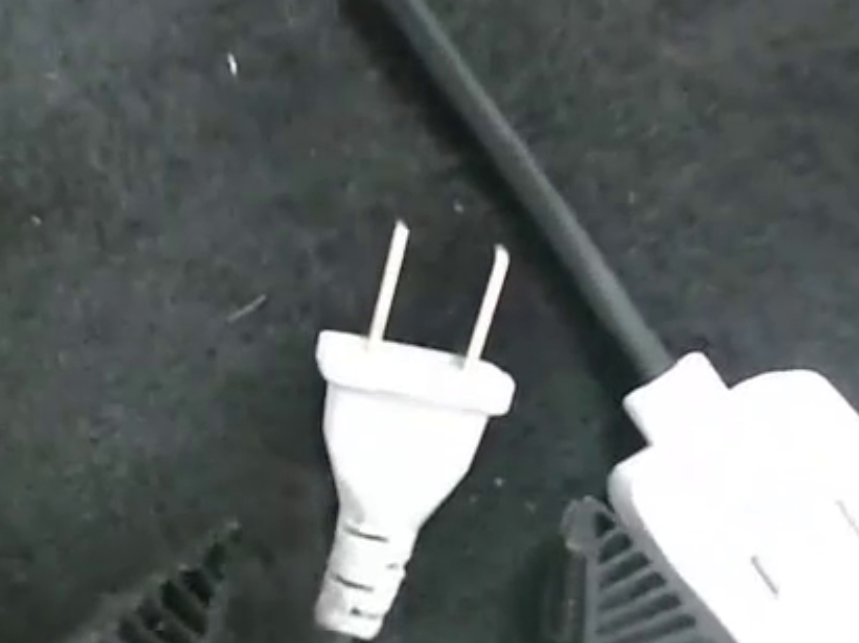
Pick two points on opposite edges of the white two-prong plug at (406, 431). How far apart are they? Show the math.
True size ≈ 2.0 cm
Edges: (322, 431), (483, 431)
Size in pixels = 483 - 322 = 161 px
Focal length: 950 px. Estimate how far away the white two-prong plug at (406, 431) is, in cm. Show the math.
Distance = focal length * true size / size in pixels = 950 * 2.0 / 161 = 11.8 cm
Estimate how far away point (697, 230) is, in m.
0.127
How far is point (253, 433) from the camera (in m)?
0.126
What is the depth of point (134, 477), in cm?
12.6
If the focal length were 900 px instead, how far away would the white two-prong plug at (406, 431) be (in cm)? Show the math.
Distance = focal length * true size / size in pixels = 900 * 2.0 / 161 = 11.2 cm
